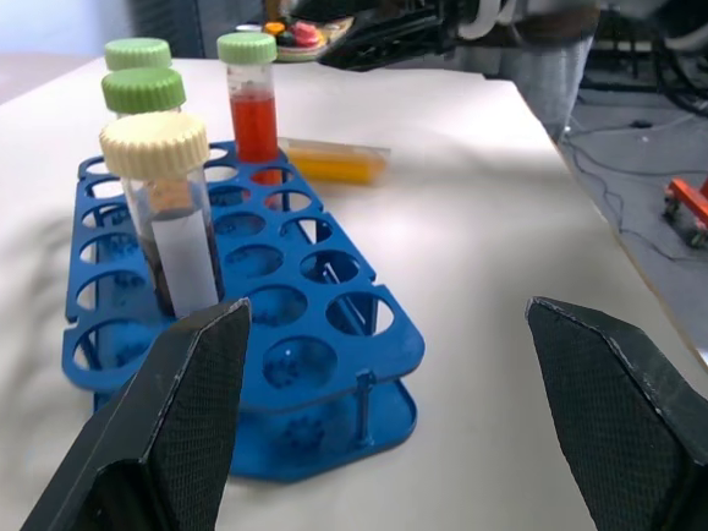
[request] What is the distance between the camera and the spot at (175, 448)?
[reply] 0.064 m
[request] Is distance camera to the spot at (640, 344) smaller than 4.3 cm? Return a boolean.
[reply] false
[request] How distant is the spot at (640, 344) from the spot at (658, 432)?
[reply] 0.016 m
